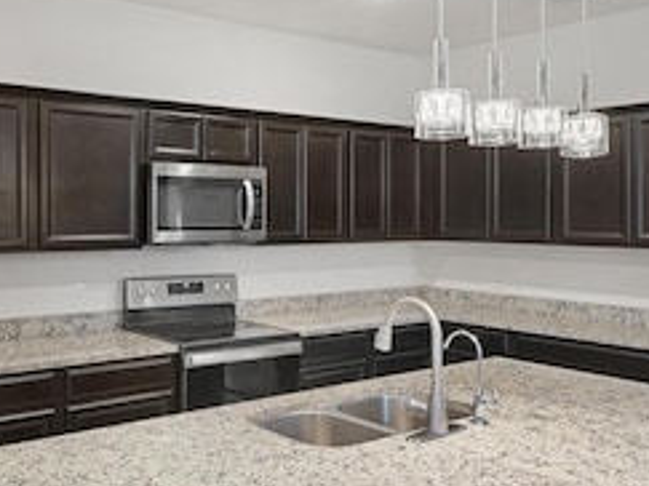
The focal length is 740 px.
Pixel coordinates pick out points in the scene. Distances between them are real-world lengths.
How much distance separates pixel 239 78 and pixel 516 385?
8.73 ft

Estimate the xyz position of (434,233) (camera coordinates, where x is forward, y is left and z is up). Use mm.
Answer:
(5291, -679, 68)

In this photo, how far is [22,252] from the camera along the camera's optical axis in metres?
3.28

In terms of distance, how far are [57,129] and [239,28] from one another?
166cm

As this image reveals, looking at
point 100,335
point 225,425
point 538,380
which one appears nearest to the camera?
point 225,425

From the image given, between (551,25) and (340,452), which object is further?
(551,25)

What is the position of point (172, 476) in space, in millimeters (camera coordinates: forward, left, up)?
(1646, 353, -528)

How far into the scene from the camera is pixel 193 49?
434 cm

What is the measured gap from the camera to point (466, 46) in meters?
5.51

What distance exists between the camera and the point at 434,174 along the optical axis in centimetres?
529

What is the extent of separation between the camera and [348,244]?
5201 mm

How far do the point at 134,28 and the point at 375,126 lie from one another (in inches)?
66.4

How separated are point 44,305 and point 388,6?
8.42 ft

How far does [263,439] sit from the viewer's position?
198 centimetres

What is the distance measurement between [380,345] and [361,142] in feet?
9.54

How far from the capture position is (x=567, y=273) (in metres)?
5.07

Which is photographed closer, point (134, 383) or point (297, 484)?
point (297, 484)

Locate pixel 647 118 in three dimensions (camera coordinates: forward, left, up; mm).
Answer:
(4312, -1619, 656)

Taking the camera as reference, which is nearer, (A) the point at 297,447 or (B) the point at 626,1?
(A) the point at 297,447

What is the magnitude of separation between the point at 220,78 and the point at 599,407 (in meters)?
2.89

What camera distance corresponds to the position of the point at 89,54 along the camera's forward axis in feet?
12.6

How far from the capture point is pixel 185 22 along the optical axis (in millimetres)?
4296

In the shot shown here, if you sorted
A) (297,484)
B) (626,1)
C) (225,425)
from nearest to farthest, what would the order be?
(297,484) < (225,425) < (626,1)
